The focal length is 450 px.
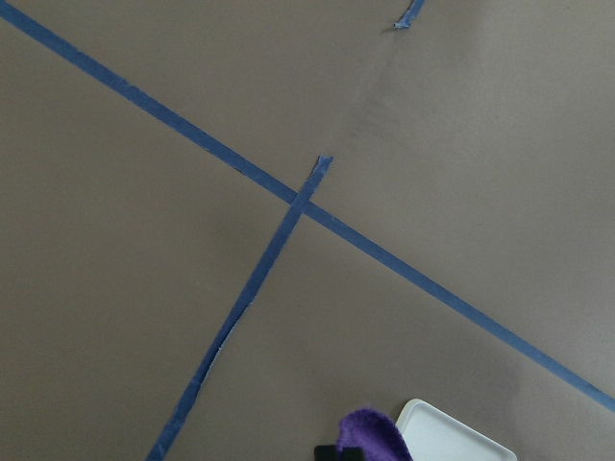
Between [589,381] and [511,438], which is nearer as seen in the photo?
[511,438]

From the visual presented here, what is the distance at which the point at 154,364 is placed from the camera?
280mm

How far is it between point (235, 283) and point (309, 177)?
0.090 metres

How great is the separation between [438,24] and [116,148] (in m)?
0.260

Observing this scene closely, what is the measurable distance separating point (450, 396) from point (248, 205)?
210 millimetres

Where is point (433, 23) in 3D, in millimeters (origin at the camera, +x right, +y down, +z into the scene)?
(99, -165, 351)

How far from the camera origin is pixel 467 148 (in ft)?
1.166

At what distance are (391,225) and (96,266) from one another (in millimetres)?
202

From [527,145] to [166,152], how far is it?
0.943 feet

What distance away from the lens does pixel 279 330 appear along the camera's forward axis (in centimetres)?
30.4

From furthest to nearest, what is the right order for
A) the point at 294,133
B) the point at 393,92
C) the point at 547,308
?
the point at 547,308
the point at 393,92
the point at 294,133

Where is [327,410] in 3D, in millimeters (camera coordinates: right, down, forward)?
(13, 124, 311)

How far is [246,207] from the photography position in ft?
0.988

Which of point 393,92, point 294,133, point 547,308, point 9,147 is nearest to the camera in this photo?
point 9,147

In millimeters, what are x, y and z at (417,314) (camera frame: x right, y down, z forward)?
(82, 61, 335)

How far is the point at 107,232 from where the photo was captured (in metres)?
0.275

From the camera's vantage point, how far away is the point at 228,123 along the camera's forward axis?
300mm

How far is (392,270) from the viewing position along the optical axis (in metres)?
0.331

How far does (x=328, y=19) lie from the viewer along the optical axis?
1.066ft

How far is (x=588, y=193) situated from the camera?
15.37 inches

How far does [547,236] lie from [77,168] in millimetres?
359

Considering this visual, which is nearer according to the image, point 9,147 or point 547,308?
point 9,147
